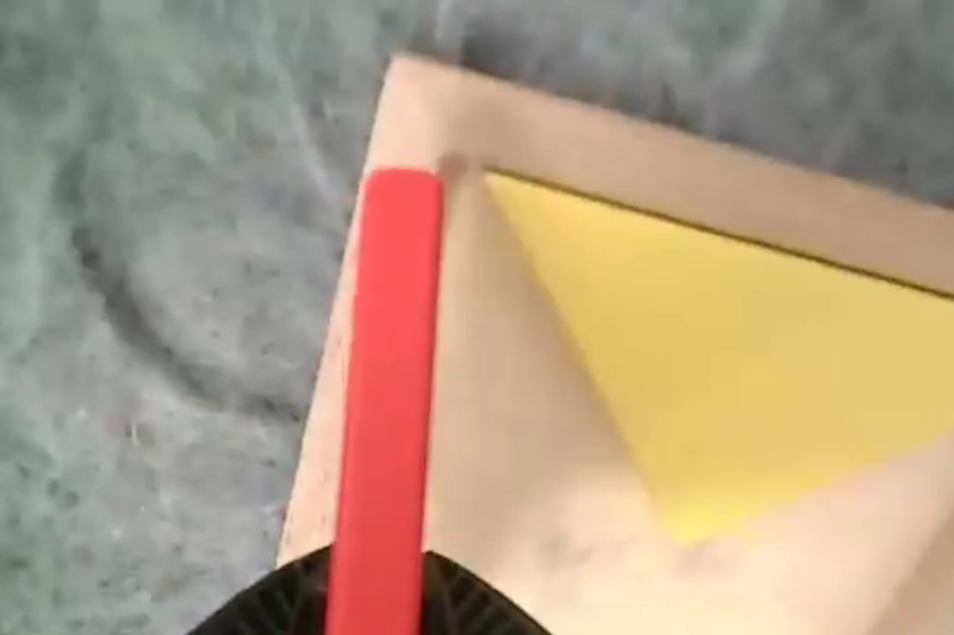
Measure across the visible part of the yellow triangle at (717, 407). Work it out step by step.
Physical size ≈ 4.8 cm
Edge pixels: (681, 540), (761, 247)
Apparent size = √((761 - 681)² + (540 - 247)²) = 304 px
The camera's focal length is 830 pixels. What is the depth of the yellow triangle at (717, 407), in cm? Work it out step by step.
Distance = focal length × physical size / apparent size = 830 × 4.8 / 304 = 13.1 cm
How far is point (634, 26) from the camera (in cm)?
10.9
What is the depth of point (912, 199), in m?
0.119
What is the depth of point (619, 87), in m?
0.113
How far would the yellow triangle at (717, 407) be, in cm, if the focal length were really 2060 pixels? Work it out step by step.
Distance = focal length × physical size / apparent size = 2060 × 4.8 / 304 = 32.5 cm
